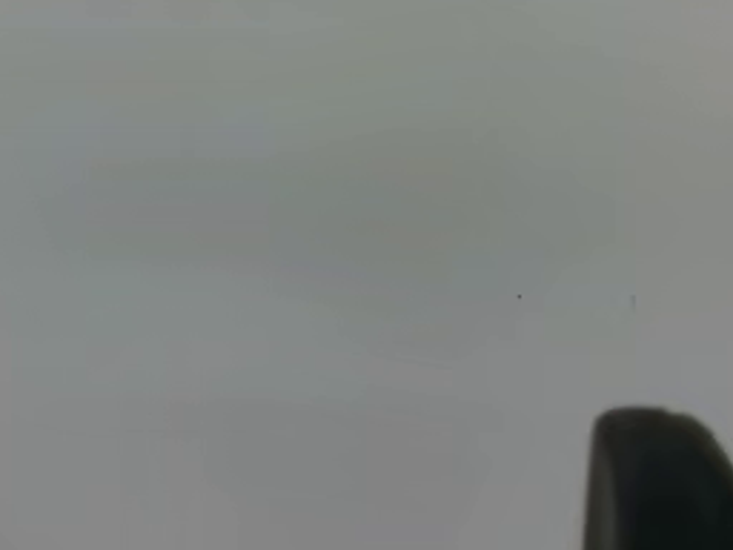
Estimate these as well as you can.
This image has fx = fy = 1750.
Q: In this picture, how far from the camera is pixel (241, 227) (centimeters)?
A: 48.9 centimeters.
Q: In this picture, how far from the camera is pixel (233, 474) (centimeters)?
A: 46.5 centimeters.
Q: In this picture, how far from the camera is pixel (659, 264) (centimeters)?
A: 49.1 centimeters.
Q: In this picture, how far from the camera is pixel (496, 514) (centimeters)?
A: 46.5 centimeters.
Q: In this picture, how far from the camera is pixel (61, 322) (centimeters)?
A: 47.7 centimeters.
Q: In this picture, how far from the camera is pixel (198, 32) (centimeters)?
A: 51.0 centimeters.
